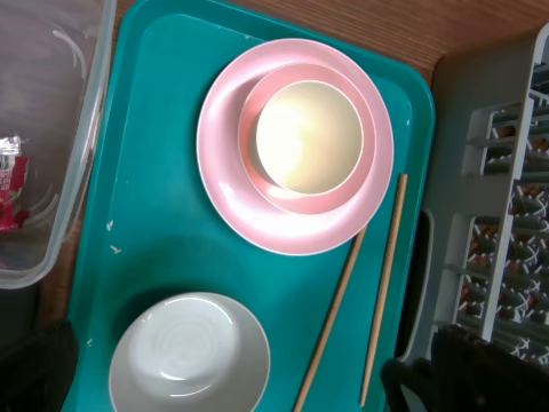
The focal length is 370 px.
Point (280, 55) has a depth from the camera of 320 mm.
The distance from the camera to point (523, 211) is 430 mm.
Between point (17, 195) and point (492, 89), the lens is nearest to point (17, 195).
